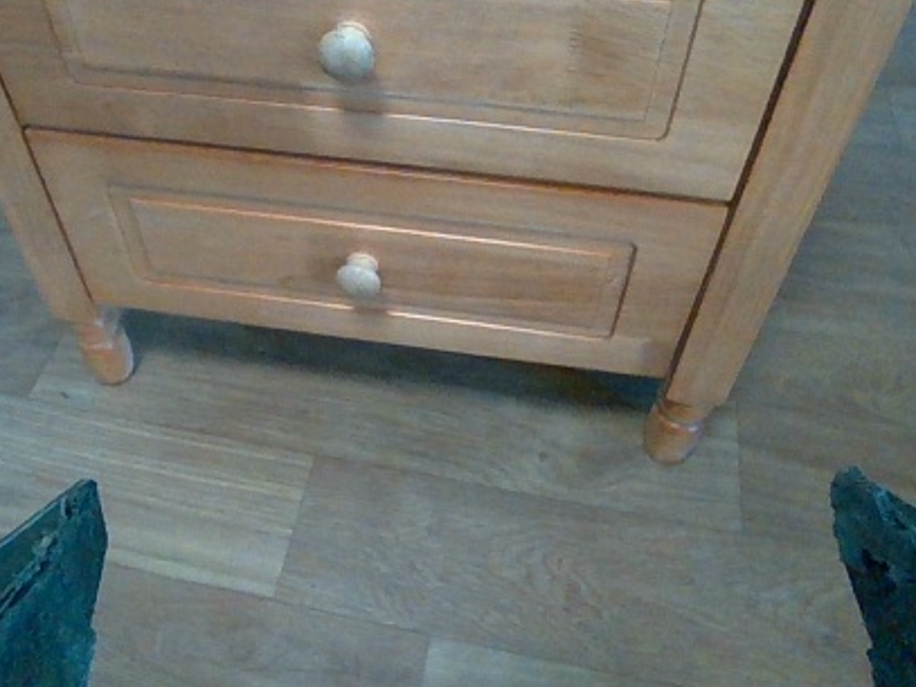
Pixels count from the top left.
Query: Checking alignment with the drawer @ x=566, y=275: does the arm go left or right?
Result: right
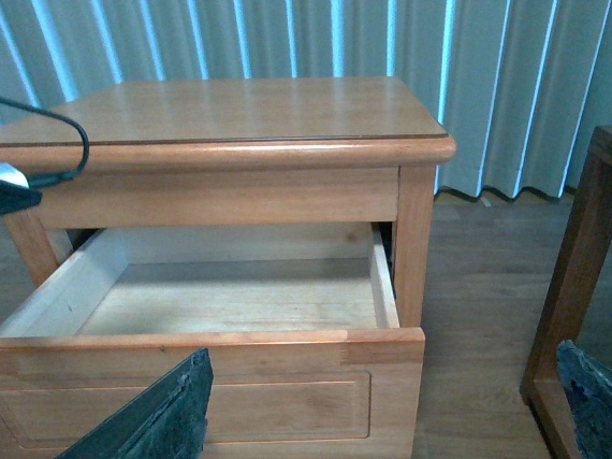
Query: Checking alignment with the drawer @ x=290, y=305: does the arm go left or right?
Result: left
